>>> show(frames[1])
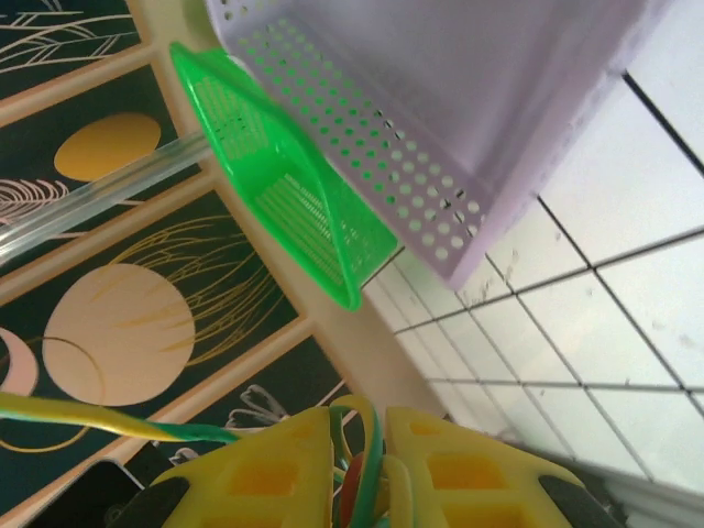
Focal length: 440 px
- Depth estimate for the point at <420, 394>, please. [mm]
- 846 mm from the camera.
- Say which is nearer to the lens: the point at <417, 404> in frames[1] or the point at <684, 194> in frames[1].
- The point at <684, 194> in frames[1] is closer.
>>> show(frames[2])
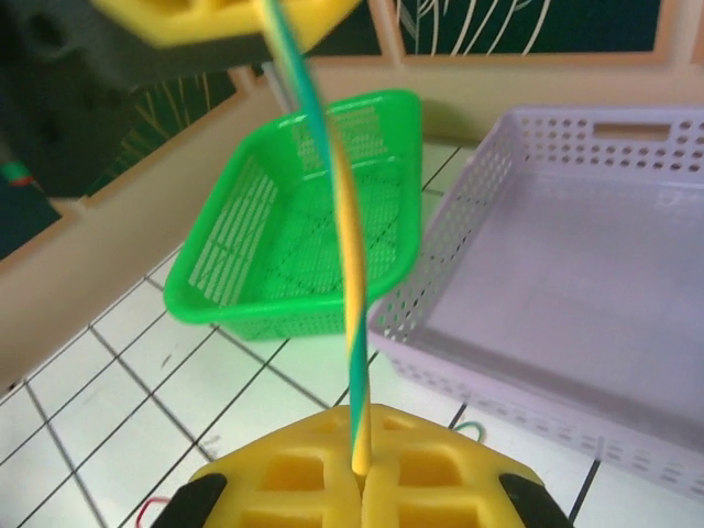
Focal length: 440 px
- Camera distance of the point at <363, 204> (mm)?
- The camera is 591 mm from the point at <363, 204>.
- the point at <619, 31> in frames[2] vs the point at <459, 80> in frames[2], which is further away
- The point at <459, 80> in frames[2] is deeper.
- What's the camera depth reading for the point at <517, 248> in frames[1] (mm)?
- Estimated at 353 mm.
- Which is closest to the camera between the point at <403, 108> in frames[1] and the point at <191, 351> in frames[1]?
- the point at <403, 108> in frames[1]
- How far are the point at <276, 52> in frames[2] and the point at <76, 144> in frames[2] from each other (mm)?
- My estimate is 50 mm.
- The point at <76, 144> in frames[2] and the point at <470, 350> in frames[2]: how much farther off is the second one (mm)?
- Something like 296 mm.
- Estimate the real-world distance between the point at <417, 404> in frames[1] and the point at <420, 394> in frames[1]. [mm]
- Estimated: 20 mm.
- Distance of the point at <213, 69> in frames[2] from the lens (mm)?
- Depth: 85 mm.
